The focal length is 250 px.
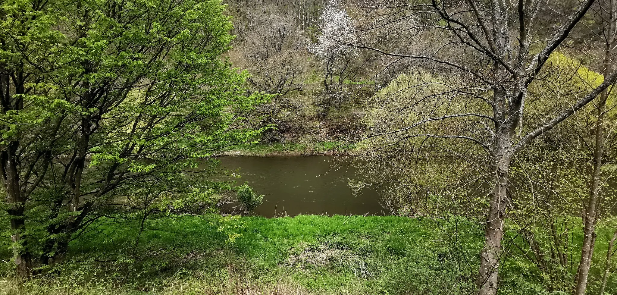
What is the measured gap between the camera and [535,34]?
3.73 metres

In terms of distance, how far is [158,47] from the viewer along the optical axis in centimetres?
539

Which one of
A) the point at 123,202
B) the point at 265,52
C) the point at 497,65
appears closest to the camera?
the point at 497,65

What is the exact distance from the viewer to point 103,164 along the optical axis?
640 cm

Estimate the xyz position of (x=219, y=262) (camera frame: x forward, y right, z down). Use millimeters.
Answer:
(6012, -2173, 2825)

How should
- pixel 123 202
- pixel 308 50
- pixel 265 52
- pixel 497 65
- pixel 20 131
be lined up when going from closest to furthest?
pixel 497 65, pixel 20 131, pixel 123 202, pixel 265 52, pixel 308 50

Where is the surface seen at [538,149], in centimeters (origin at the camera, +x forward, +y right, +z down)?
(461, 432, 5)

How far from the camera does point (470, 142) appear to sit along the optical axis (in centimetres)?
678

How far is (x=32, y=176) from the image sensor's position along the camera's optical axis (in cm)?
516

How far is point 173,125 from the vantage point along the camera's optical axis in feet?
17.1

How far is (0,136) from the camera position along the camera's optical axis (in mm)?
3865

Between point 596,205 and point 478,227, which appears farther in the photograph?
point 478,227

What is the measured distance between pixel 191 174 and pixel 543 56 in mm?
6988

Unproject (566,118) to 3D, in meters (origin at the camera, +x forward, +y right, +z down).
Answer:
(3.05, 3.21, -0.36)

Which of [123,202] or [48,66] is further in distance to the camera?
[123,202]

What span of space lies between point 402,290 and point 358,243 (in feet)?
9.21

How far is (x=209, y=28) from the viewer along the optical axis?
18.2 feet

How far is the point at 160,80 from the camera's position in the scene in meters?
5.18

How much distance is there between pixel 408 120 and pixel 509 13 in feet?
14.6

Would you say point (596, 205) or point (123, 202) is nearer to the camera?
point (596, 205)

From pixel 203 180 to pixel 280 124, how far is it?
17.4 metres

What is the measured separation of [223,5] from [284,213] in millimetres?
8221

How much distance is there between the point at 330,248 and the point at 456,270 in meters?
3.71
